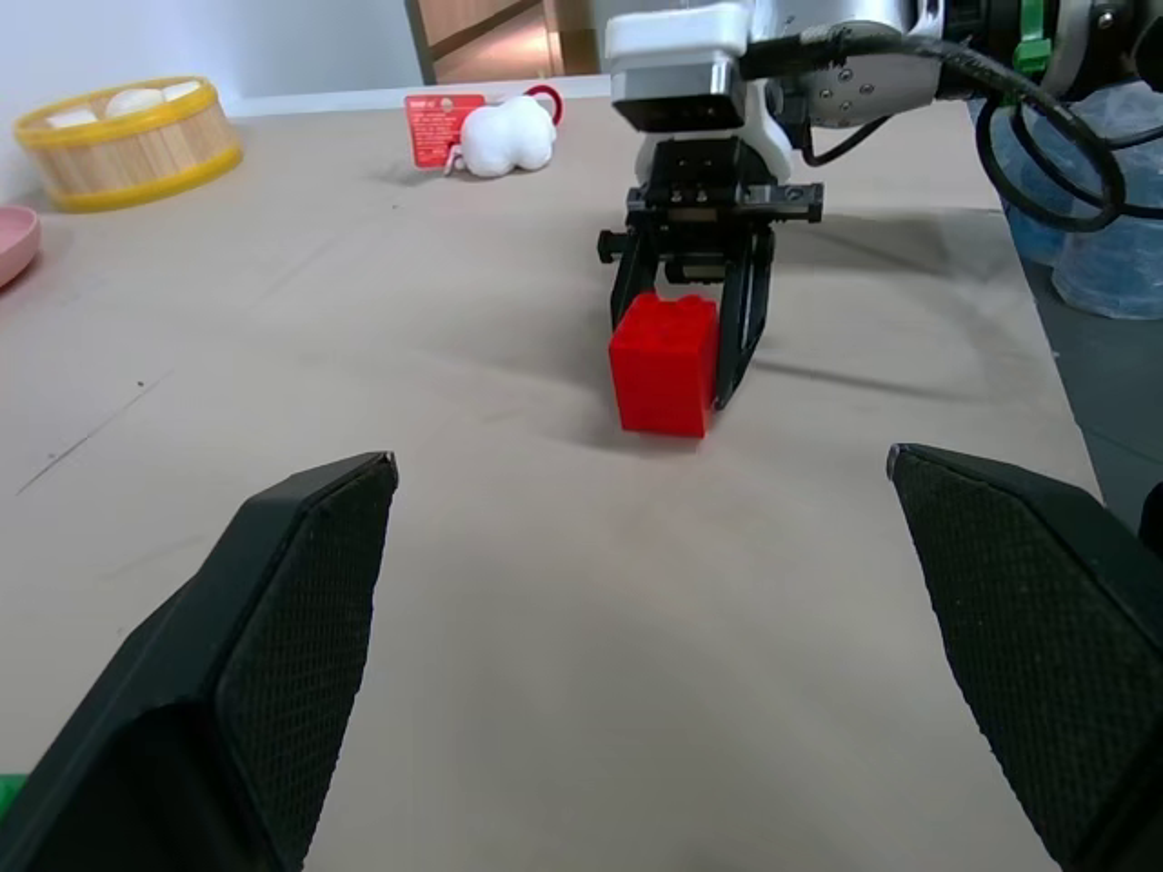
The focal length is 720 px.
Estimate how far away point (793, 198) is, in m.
0.269
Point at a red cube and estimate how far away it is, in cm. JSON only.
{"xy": [665, 364], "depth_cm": 24.2}
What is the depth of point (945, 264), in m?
0.342
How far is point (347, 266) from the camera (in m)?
0.432
